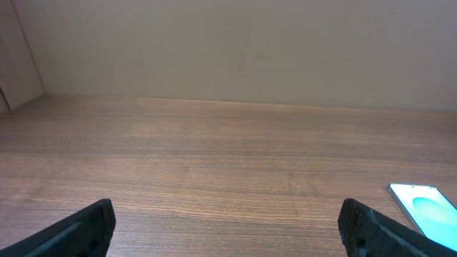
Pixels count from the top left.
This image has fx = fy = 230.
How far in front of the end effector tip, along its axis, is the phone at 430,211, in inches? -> Around 6.3 in.
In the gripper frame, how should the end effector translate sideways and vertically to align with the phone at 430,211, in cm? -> 27.3 cm right and 16.4 cm down.
